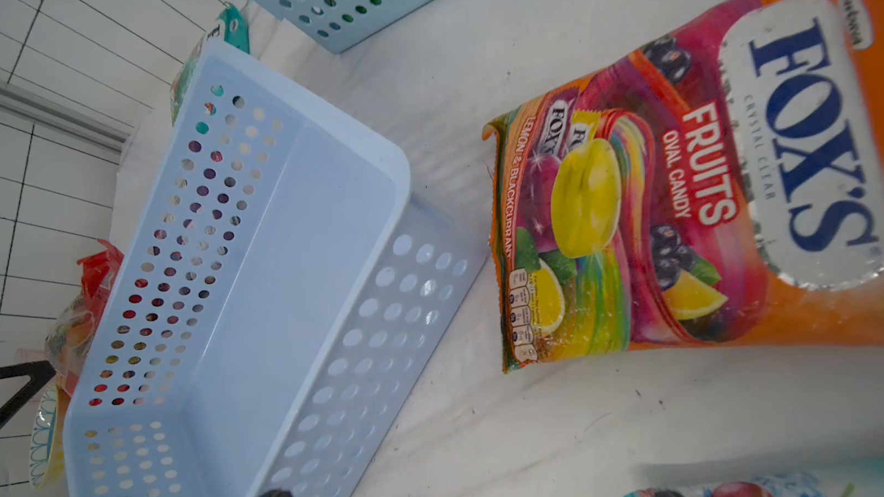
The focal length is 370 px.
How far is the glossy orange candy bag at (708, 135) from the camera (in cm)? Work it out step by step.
True size ~ 12.3 cm
Edge pixels: (699, 17), (725, 344)
Size in pixels = sqrt((725 - 699)**2 + (344 - 17)**2) = 328 px
Depth = focal length * true size / size in pixels = 370 * 12.3 / 328 = 13.9 cm
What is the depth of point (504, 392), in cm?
19.4
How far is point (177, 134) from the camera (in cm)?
28.1
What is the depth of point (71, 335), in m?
0.421
